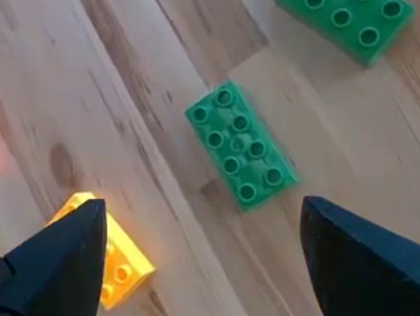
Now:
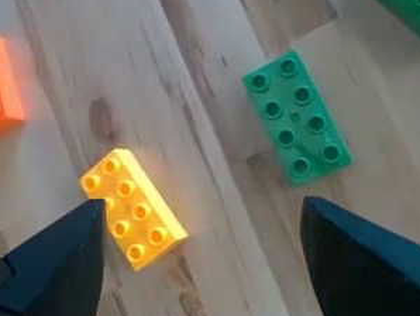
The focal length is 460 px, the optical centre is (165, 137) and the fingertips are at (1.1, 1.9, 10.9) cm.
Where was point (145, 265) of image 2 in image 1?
[116, 304]
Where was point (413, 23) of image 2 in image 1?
[337, 41]
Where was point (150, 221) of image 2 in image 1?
[114, 260]
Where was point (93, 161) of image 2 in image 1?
[58, 206]
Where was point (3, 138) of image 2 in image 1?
out of view
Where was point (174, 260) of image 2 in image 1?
[144, 294]
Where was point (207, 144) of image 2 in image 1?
[163, 178]
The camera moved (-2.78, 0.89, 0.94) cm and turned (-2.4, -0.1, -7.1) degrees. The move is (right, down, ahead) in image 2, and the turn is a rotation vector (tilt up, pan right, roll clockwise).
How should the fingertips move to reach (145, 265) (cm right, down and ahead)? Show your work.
In image 1: (116, 304)
Lens distortion: small
Corrected for the turn = (116, 304) rotated by (2.4, 0.1, 7.1) degrees = (99, 275)
Parallax in x = 99 - 145 = -46 px
Pixels from centre = 99 - 165 = -66 px
Depth = (focal length * move right - pixels from centre * move ahead) / parallax = (460 * (-2.78) - (-66) * 0.94) / (-46) = (-1278.8 - (-62.04)) / (-46) = -1216.76 / (-46) = 26.5 cm
Right of the camera = (x - centre x) * depth / focal length = (145 - 165) * 26.5 / 460 = -1.2 cm
Down from the camera = (y - centre y) * depth / focal length = (265 - 137) * 26.5 / 460 = 7.4 cm
From the fingertips = (right, down, depth) - fingertips = (-1.2, 7.4, 26.5) - (1.1, 1.9, 10.9) = (-2.3, 5.5, 15.6) cm
Between the fingers? no
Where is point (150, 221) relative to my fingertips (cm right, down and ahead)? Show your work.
In image 1: (114, 260)
Lens distortion: small
Corrected for the turn = (114, 260) rotated by (2.4, 0.1, 7.1) degrees = (102, 233)
Parallax in x = 102 - 150 = -48 px
Pixels from centre = 102 - 165 = -63 px
Depth = (focal length * move right - pixels from centre * move ahead) / parallax = (460 * (-2.78) - (-63) * 0.94) / (-48) = (-1278.8 - (-59.22)) / (-48) = -1219.58 / (-48) = 25.4 cm
Right of the camera = (x - centre x) * depth / focal length = (150 - 165) * 25.4 / 460 = -0.8 cm
Down from the camera = (y - centre y) * depth / focal length = (221 - 137) * 25.4 / 460 = 4.6 cm
From the fingertips = (right, down, depth) - fingertips = (-0.8, 4.6, 25.4) - (1.1, 1.9, 10.9) = (-1.9, 2.7, 14.5) cm
Between the fingers? no
